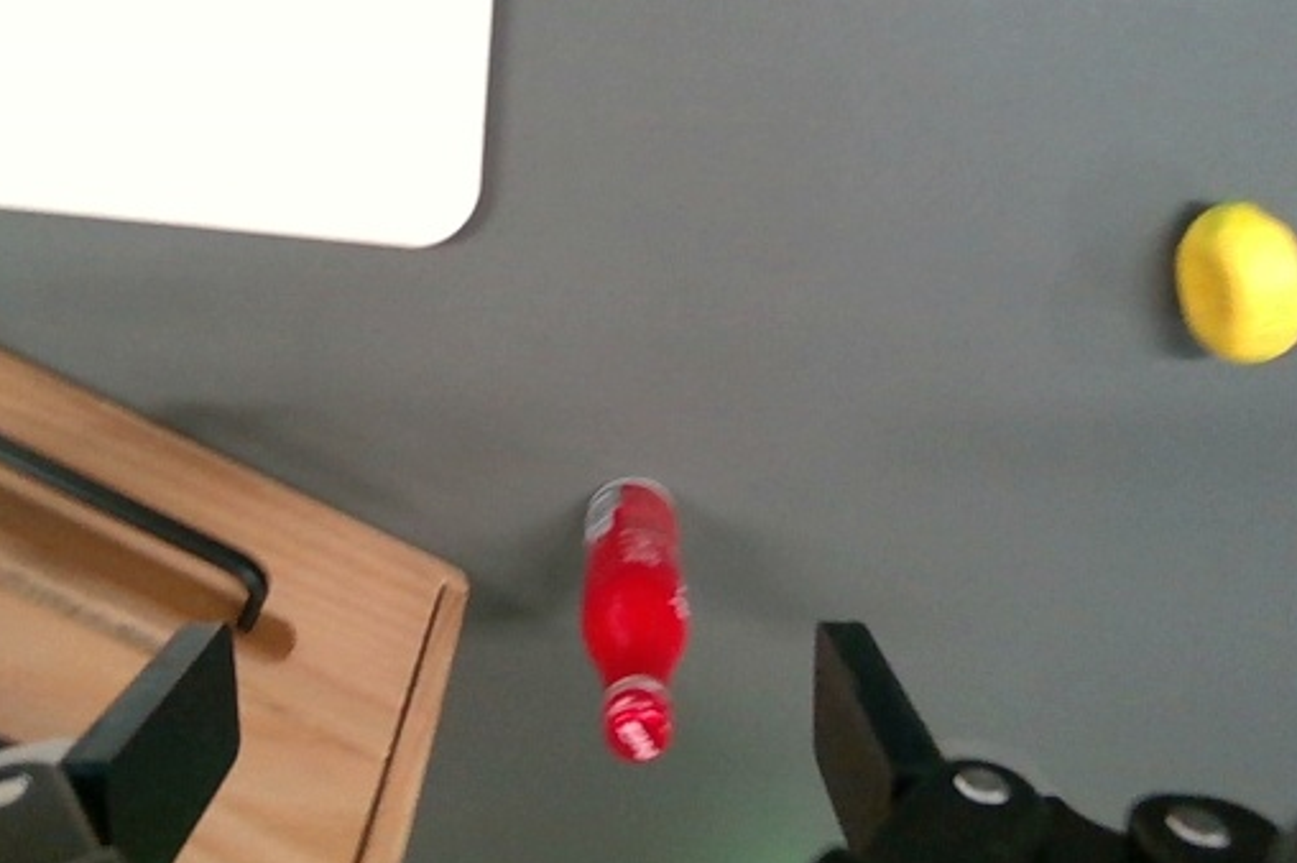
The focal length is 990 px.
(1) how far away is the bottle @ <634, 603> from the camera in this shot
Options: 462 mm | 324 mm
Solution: 462 mm
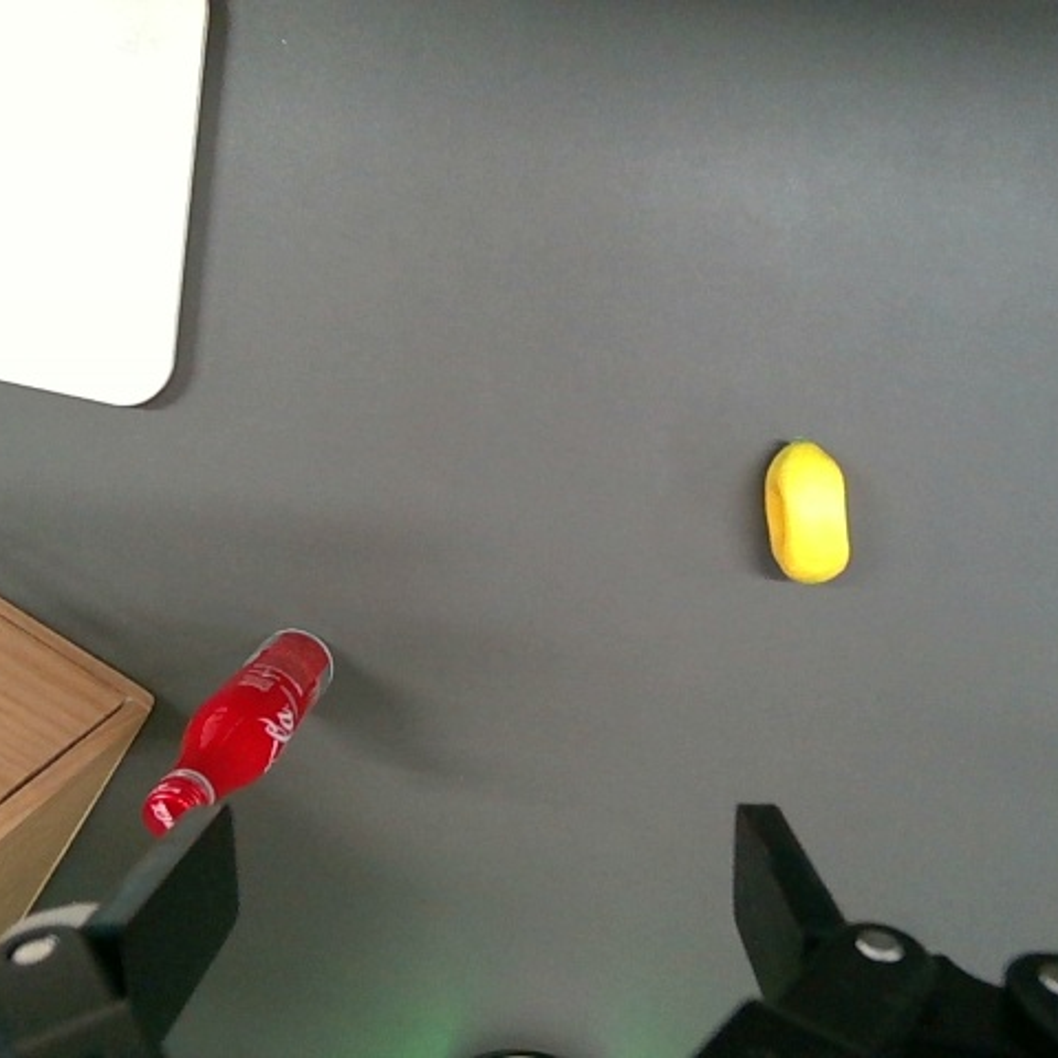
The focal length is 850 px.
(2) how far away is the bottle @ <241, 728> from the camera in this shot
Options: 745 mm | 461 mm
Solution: 461 mm
